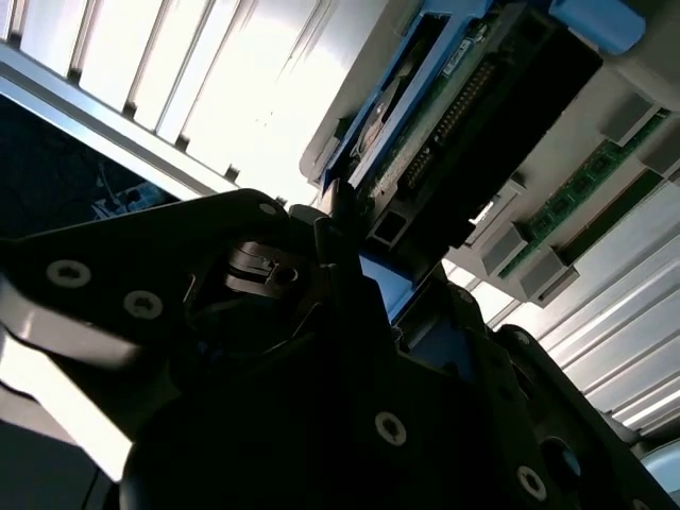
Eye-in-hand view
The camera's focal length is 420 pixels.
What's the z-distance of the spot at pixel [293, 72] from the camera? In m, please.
The camera sees the spot at pixel [293, 72] at a depth of 0.264 m.
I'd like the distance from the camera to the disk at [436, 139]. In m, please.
From the viewpoint of this photo, the disk at [436, 139] is 0.115 m away.
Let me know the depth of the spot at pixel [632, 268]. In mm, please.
The estimated depth of the spot at pixel [632, 268] from the camera is 311 mm.
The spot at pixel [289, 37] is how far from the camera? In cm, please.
Looking through the camera, the spot at pixel [289, 37] is about 25.4 cm away.
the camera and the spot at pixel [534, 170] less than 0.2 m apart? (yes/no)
No.
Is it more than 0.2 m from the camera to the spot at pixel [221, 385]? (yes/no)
No.
